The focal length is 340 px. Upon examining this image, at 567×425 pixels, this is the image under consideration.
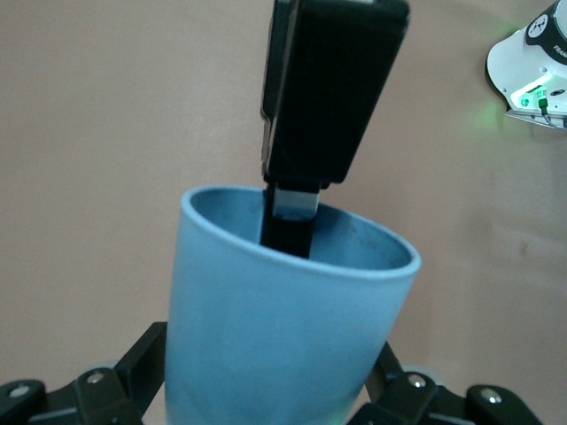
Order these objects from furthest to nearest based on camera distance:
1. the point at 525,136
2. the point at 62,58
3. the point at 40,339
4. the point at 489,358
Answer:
1. the point at 525,136
2. the point at 489,358
3. the point at 62,58
4. the point at 40,339

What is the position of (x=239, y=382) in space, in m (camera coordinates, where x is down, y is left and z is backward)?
(0.048, 0.013, -0.099)

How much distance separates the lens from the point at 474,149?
671mm

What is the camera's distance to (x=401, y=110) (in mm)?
658

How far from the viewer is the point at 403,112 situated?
65.8 cm

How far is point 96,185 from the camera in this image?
1.754 feet

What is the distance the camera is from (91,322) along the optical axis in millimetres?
499

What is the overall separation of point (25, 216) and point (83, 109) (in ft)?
0.62

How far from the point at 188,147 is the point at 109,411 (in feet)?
1.73

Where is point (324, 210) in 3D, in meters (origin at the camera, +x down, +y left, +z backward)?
(-0.003, -0.017, -0.153)

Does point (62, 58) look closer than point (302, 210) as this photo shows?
No

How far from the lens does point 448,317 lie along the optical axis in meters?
0.60

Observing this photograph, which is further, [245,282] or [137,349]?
[137,349]

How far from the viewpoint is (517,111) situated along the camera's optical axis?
27.51 inches

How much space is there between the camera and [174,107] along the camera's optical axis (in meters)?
0.58

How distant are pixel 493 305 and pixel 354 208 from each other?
1.022ft

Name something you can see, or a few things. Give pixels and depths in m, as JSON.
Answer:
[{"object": "green light", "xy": [537, 83], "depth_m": 0.663}]

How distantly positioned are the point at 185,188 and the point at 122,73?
225 mm
